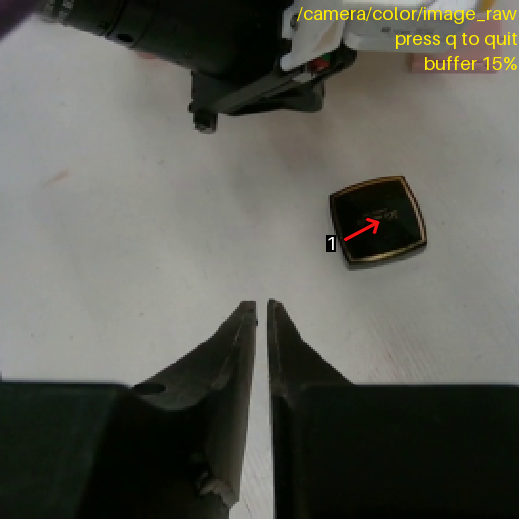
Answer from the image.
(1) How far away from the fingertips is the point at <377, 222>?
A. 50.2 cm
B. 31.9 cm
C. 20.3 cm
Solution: C.
